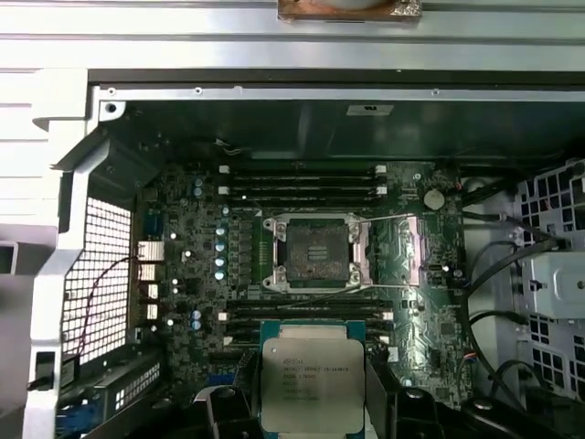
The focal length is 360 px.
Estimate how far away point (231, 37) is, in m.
0.393
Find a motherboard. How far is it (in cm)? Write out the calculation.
Position in the image: (348, 241)
Edge pixels: (141, 281), (464, 284)
Apparent size = sqrt((464 - 141)^2 + (284 - 281)^2) = 323 px
Physical size ≈ 29.9 cm
Distance from the camera = focal length * physical size / apparent size = 360 * 29.9 / 323 = 33.3 cm
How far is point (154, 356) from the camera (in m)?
0.315
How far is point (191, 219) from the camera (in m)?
0.350
